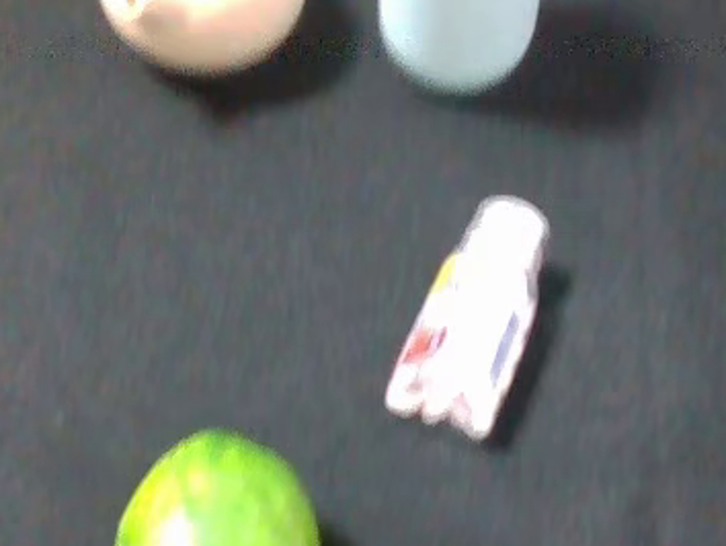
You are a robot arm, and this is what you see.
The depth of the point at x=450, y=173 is 51.2 centimetres.
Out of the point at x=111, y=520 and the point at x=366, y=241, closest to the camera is the point at x=111, y=520.
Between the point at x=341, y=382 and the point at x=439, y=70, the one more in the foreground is the point at x=341, y=382.
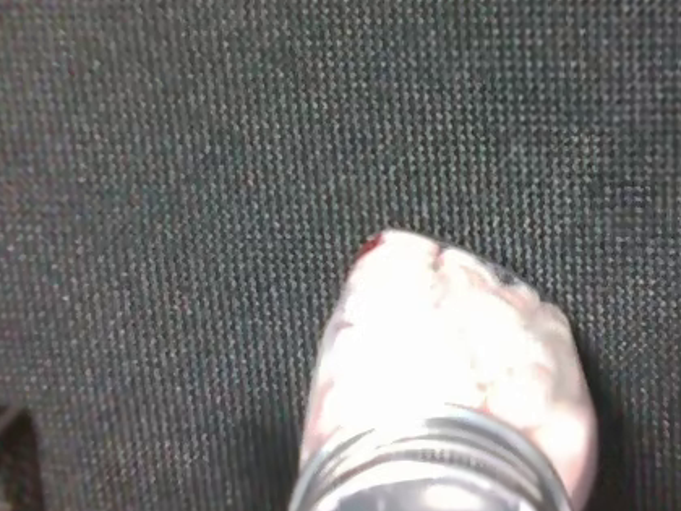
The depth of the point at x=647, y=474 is 18.5 centimetres.
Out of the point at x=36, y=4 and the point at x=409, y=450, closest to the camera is the point at x=409, y=450.
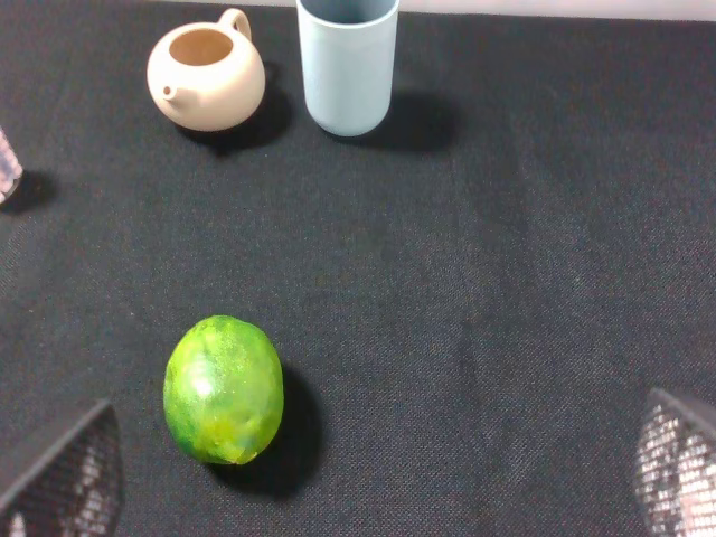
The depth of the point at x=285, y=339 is 41.9 centimetres.
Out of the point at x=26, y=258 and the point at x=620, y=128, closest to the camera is the point at x=26, y=258.
